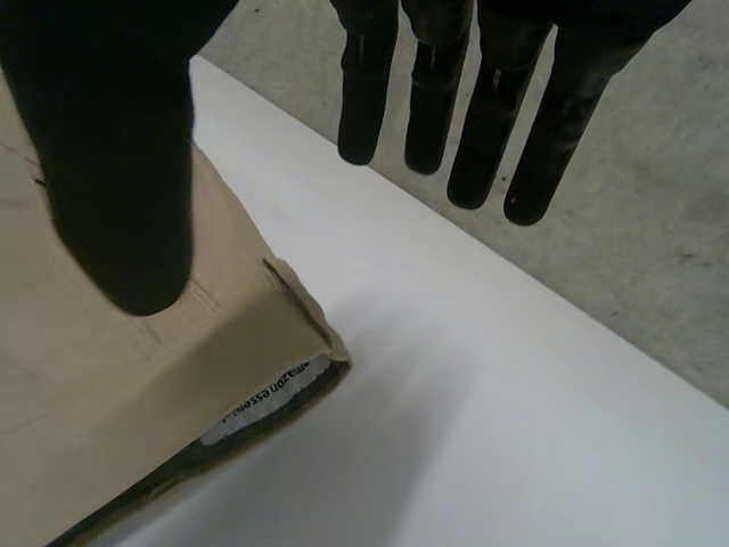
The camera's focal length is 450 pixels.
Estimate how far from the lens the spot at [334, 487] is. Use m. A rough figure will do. around 0.25 m
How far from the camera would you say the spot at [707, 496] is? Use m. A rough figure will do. around 0.34 m
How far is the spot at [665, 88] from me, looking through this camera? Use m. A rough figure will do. around 0.43 m
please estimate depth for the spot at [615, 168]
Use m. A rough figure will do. around 0.47 m
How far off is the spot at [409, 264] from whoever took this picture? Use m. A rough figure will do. around 0.41 m
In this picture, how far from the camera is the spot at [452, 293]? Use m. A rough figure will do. around 0.41 m
